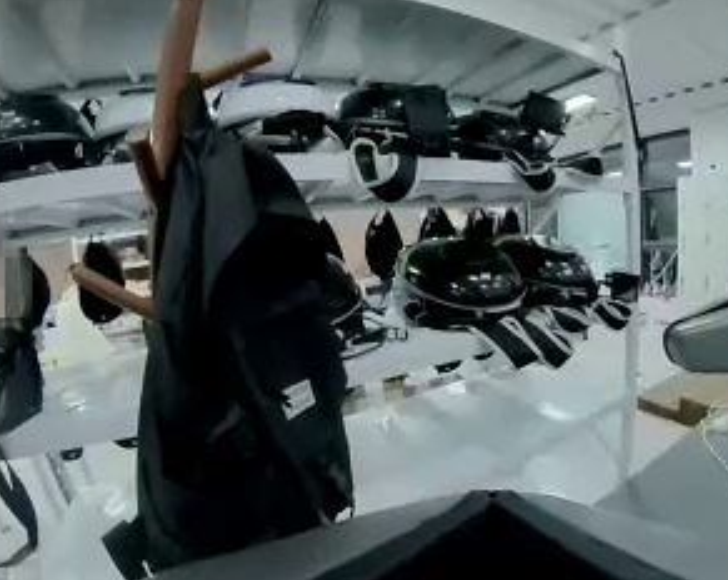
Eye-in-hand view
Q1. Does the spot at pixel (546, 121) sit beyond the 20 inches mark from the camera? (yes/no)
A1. yes

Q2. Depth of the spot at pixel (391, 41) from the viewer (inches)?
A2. 40.4

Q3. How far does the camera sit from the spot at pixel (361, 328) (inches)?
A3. 37.9

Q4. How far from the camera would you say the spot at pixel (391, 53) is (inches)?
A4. 43.6

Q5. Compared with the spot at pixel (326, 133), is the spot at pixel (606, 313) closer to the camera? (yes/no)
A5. no

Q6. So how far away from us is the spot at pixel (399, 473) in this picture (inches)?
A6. 42.4

